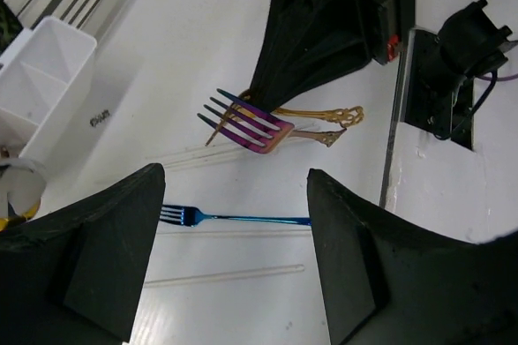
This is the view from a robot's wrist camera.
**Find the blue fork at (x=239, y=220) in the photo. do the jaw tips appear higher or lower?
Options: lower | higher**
higher

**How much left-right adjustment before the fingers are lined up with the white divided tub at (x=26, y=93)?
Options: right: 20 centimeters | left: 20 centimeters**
left: 20 centimeters

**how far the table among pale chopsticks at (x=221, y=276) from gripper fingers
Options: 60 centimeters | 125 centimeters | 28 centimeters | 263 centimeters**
28 centimeters

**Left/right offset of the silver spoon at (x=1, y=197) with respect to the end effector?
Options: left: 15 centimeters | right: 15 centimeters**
left: 15 centimeters

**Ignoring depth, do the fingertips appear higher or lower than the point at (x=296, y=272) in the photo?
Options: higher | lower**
higher

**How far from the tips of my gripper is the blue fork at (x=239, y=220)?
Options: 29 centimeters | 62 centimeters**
29 centimeters

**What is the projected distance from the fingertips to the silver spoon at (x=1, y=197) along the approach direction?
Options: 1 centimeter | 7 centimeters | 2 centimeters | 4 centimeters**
2 centimeters

